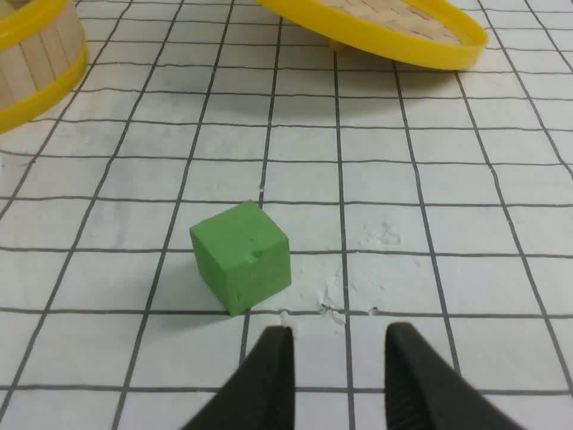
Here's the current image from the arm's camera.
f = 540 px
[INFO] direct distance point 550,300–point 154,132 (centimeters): 27.1
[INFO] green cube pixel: 240,257
